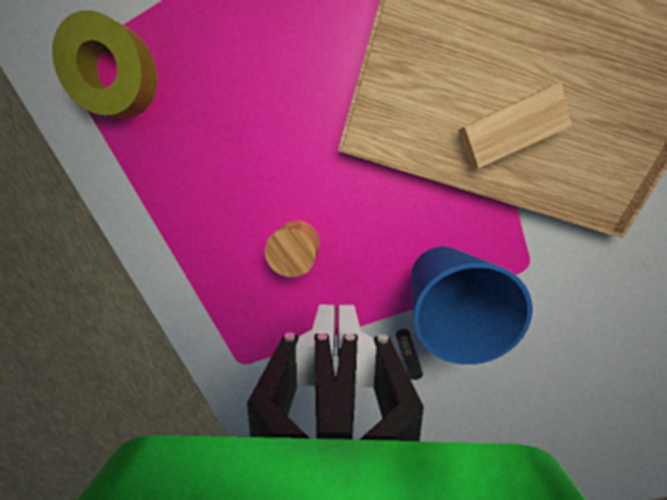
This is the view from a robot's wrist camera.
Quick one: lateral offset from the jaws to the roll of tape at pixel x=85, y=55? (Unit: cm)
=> 19.2 to the left
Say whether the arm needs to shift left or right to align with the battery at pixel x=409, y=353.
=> right
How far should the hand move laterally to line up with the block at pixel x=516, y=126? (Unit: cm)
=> 12.7 to the right
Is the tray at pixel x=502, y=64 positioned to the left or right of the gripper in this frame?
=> right
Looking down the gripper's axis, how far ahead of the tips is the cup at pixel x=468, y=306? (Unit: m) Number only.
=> 0.071
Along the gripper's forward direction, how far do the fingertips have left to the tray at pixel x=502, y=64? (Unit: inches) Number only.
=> 3.7
